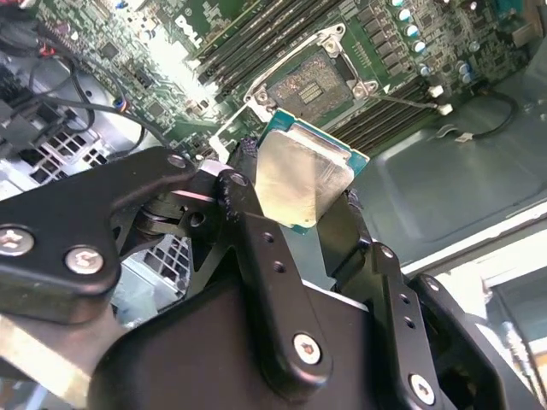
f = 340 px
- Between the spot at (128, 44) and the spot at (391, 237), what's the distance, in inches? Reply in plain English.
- The spot at (391, 237) lies at a distance from the spot at (128, 44) of about 10.3 inches.
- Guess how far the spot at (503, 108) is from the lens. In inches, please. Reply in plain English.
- Looking through the camera, the spot at (503, 108) is about 10.5 inches away.
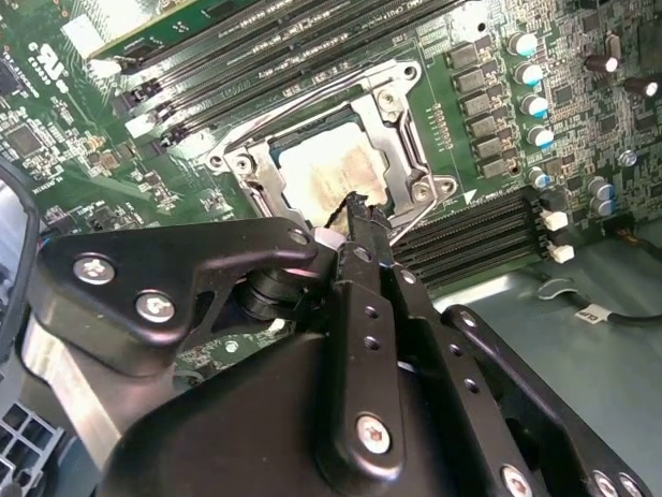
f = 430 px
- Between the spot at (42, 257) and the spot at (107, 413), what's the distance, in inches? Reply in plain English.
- The spot at (107, 413) lies at a distance from the spot at (42, 257) of about 1.0 inches.
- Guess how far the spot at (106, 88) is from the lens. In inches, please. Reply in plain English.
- Looking through the camera, the spot at (106, 88) is about 7.0 inches away.
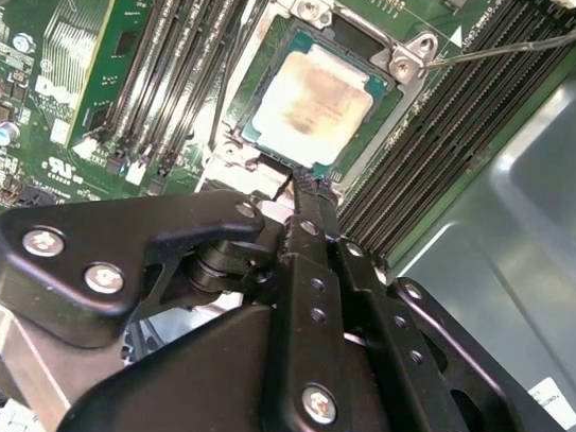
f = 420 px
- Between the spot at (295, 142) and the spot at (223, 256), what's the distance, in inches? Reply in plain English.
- The spot at (223, 256) lies at a distance from the spot at (295, 142) of about 3.9 inches.
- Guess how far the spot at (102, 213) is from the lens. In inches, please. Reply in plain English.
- Looking through the camera, the spot at (102, 213) is about 3.2 inches away.
